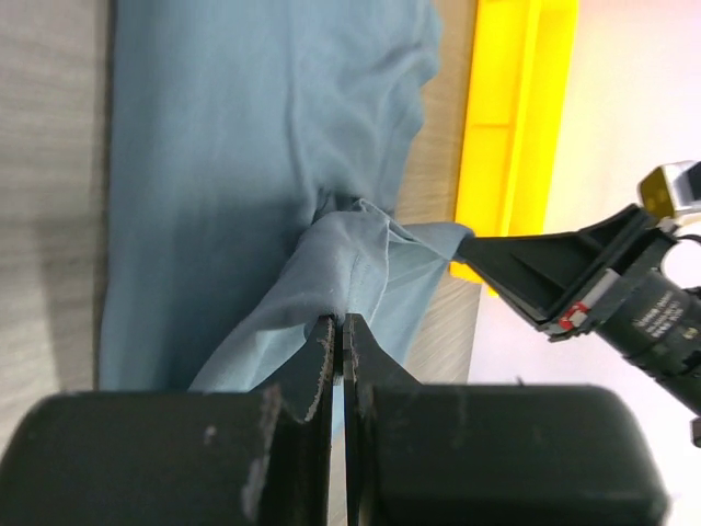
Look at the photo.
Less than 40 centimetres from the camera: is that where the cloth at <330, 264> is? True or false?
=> True
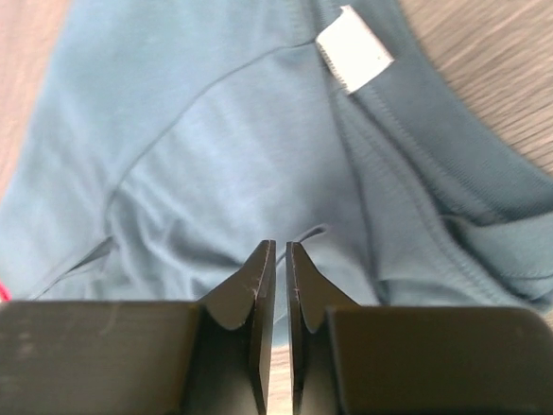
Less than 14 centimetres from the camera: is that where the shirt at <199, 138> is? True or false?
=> False
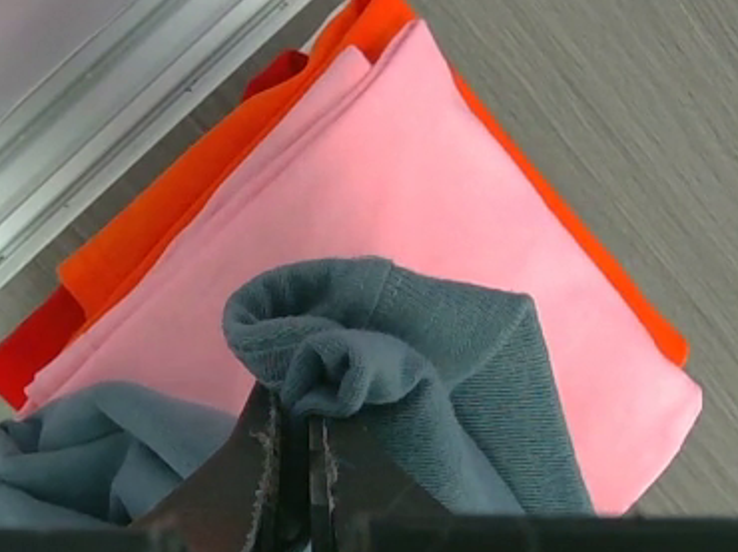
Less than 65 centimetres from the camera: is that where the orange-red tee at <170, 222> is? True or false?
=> True
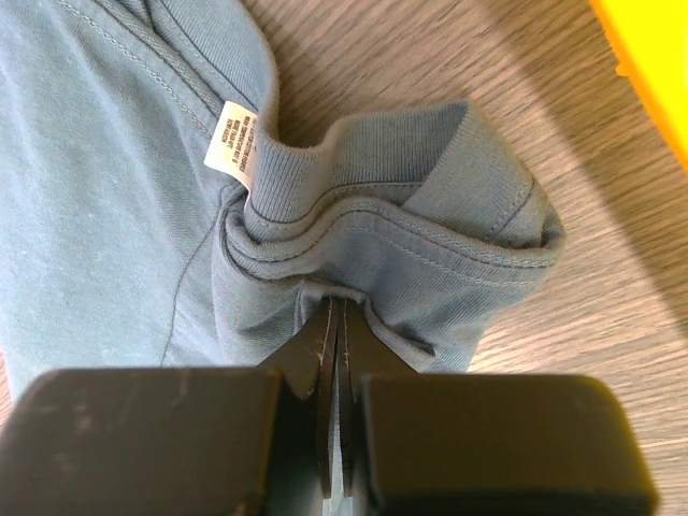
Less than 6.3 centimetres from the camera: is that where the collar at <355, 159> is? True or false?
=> False
